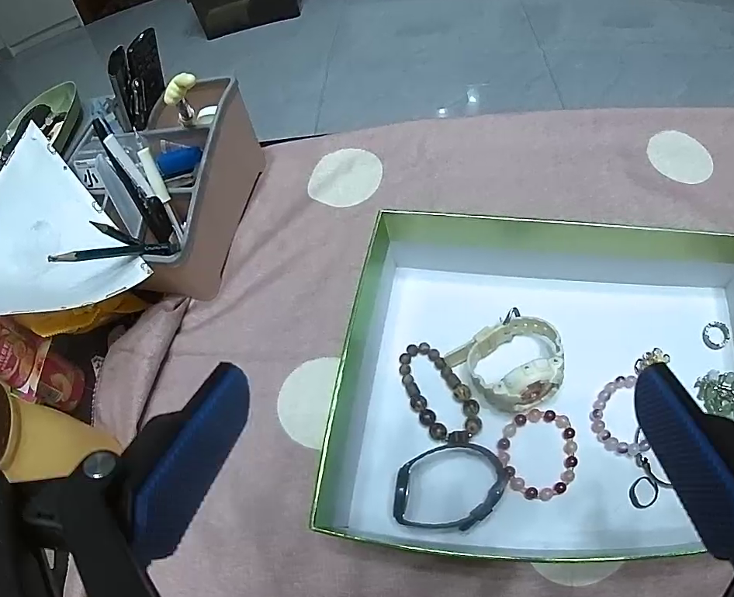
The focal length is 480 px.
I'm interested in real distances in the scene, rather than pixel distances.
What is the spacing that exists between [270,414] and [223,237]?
15.7 centimetres

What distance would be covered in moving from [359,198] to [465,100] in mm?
818

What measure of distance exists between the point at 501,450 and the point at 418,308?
0.120m

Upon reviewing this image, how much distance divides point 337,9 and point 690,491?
5.472 ft

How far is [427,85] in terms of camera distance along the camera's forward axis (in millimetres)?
1132

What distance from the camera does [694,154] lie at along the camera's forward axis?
36.8 cm

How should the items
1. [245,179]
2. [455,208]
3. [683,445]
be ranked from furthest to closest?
[245,179] > [455,208] > [683,445]

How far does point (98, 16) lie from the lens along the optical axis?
1.888 metres

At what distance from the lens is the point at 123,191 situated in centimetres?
34.3

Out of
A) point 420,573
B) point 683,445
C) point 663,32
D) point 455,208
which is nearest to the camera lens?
point 683,445

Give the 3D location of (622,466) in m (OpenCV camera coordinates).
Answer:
(0.161, 0.117, 0.267)

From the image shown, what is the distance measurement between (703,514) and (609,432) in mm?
236

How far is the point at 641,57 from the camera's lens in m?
1.076

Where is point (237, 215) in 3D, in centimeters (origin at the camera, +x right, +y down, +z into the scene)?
(-11.8, -7.1, 41.5)

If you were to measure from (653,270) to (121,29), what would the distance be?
2.279 meters

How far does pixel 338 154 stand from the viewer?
439 mm

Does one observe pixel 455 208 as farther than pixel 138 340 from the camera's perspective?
Yes

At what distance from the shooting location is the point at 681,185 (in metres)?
0.356

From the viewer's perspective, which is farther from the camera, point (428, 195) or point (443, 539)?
point (428, 195)

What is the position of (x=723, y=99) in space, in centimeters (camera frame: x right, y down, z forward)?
(97.2, -52.3, 95.4)

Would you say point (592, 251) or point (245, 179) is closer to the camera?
point (592, 251)

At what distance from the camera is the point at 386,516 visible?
0.938 ft

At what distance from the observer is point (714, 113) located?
1.243ft
